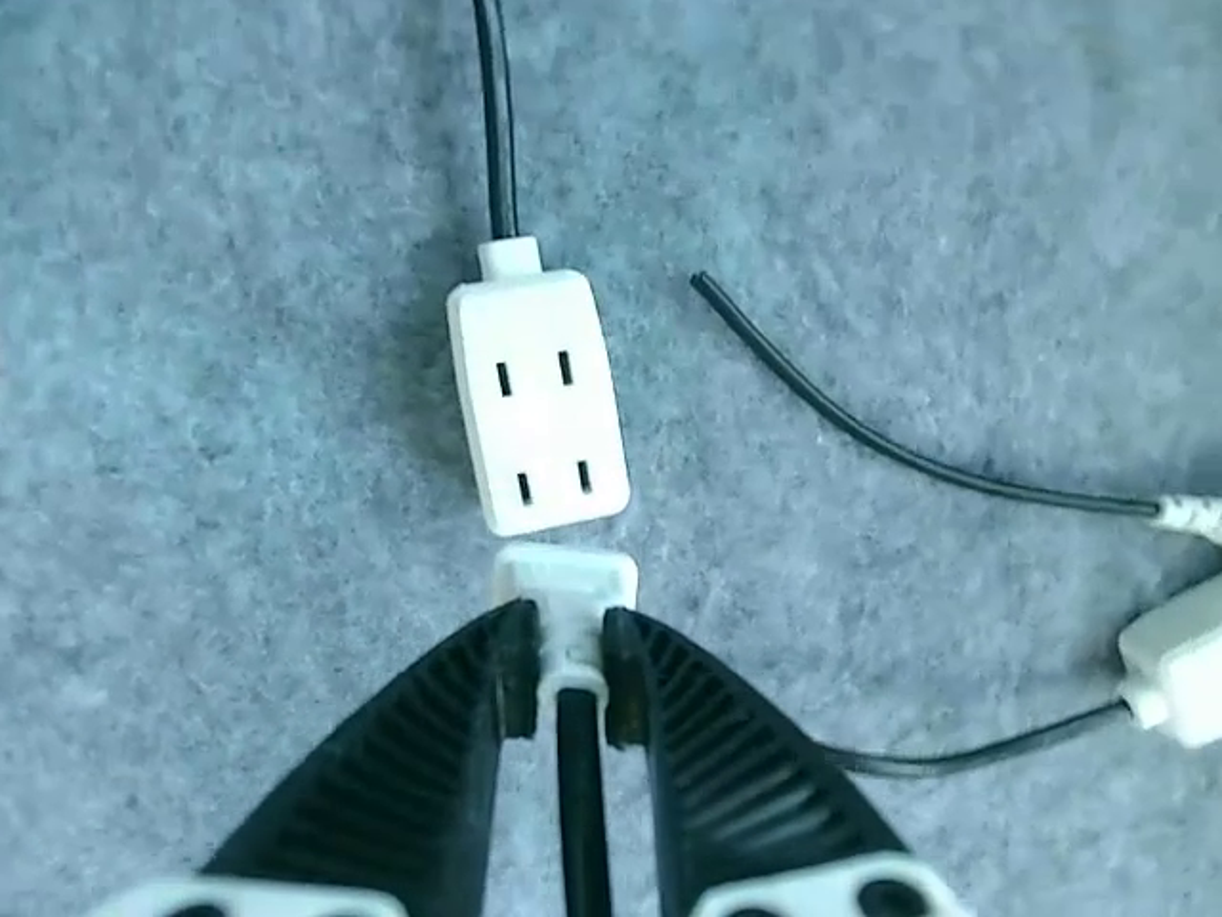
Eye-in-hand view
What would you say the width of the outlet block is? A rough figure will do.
Roughly 29 millimetres.
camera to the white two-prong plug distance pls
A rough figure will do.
Roughly 132 millimetres.
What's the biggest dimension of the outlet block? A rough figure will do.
Roughly 55 millimetres.
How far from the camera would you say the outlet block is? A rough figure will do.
Roughly 164 millimetres.
